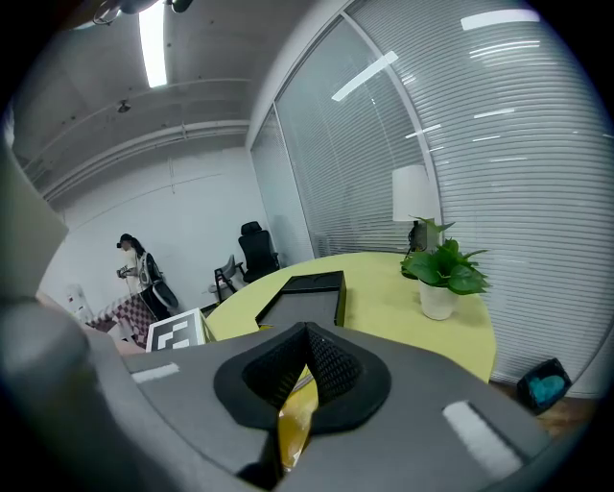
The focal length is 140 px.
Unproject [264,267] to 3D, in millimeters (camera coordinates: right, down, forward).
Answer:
(-666, 321, 2219)

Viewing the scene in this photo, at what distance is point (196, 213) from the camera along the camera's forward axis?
6.381 ft

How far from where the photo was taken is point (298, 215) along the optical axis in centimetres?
149.5

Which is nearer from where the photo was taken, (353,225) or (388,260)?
(388,260)

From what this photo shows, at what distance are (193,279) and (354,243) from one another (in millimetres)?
2426

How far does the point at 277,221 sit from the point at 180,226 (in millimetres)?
1563

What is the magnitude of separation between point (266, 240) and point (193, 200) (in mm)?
1374

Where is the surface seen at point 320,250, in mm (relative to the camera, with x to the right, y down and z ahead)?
(136, 29, 1368)

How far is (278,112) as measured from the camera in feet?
3.865

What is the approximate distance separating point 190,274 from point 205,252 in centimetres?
44.2

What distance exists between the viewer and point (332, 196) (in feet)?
3.395

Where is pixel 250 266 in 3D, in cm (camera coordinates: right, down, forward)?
(-90.1, 31.4, 224.5)

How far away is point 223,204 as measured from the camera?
214.8 cm

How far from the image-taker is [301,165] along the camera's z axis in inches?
47.14

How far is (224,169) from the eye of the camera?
2.106 m

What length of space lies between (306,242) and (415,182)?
123.4 centimetres

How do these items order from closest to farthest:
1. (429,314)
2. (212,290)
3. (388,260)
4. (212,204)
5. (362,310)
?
(429,314) < (362,310) < (388,260) < (212,290) < (212,204)

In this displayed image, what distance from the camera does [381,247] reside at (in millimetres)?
825

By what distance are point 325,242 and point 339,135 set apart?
83.9 centimetres

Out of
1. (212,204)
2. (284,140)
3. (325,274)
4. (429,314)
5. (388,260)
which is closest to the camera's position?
(429,314)

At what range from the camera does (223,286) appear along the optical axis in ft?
6.179

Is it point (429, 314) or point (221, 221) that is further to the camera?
point (221, 221)

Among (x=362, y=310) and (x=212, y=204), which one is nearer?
(x=362, y=310)
